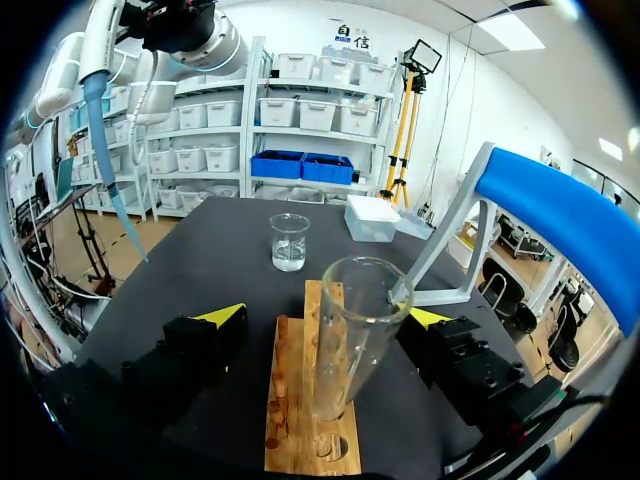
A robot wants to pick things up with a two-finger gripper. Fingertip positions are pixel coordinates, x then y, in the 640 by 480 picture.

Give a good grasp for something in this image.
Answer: [[263, 236], [314, 238]]

